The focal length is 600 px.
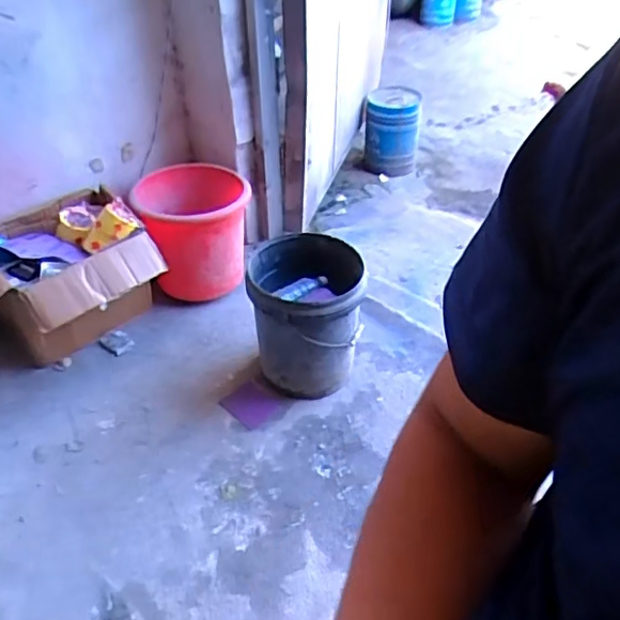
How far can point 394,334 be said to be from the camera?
2.01 metres

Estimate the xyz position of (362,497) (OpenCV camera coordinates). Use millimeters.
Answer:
(130, 461, 1485)

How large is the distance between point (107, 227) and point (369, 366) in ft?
2.90

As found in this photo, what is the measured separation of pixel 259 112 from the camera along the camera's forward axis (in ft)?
6.54

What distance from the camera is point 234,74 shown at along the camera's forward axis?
181.5 centimetres

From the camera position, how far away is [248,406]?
5.603 ft

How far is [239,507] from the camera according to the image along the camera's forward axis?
1465 mm

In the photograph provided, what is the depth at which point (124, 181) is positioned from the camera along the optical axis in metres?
2.10

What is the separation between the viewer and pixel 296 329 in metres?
1.53

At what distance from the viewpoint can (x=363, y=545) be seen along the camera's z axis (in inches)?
13.62

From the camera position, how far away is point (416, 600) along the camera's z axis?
32.0cm

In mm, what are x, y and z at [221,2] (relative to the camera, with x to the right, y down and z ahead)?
(-258, -900, 1771)

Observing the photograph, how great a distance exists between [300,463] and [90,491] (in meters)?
0.53

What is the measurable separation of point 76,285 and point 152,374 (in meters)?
0.36

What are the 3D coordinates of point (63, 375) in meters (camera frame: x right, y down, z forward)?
(-0.713, 0.190, 1.751)

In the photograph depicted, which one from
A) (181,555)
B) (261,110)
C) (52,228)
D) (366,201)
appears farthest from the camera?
(366,201)

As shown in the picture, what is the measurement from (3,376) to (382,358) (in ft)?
3.71

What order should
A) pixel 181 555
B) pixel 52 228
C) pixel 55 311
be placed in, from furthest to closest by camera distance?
pixel 52 228
pixel 55 311
pixel 181 555

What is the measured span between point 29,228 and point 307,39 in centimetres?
103.3

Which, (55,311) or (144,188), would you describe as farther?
(144,188)

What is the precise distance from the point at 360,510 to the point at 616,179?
1357 mm

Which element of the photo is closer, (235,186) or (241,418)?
(241,418)

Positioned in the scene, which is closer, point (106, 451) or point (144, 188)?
point (106, 451)
